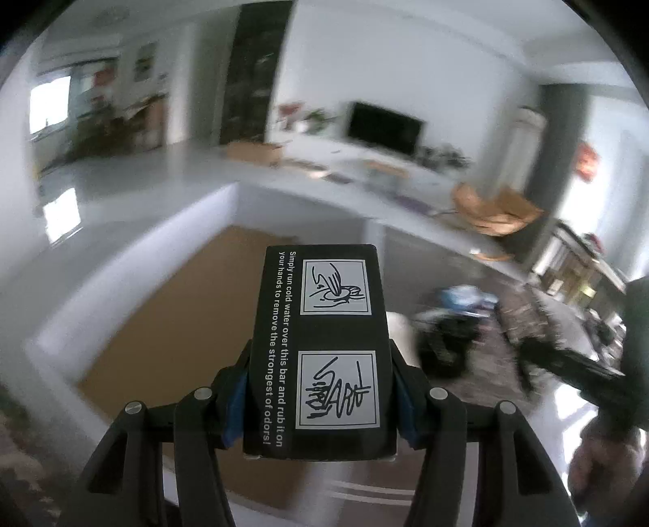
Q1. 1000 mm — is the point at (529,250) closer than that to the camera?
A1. No.

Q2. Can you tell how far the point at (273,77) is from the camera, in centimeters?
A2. 229 cm.

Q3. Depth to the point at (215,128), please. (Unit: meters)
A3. 2.82 m.

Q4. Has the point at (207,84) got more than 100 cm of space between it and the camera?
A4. Yes.

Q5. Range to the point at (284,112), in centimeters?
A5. 254 cm.

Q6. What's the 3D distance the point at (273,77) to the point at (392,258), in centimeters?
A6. 306 cm.

